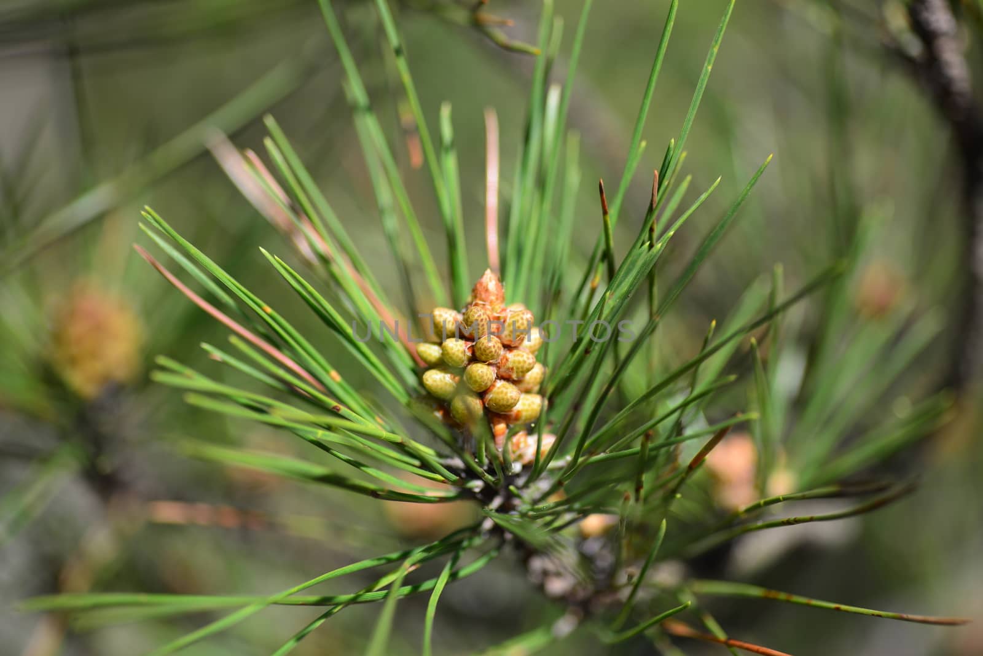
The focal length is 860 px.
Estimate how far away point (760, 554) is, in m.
0.192
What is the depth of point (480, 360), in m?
0.140
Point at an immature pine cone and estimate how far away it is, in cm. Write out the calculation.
Location: (486, 362)
Endpoints: (472, 290), (517, 460)
Span in pixels = √((517 − 472)² + (460 − 290)²) = 176 px
Real span ≈ 2.9 cm
Depth = focal length × real span / span in pixels = 860 × 2.9 / 176 = 14.2 cm
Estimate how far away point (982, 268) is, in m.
0.192
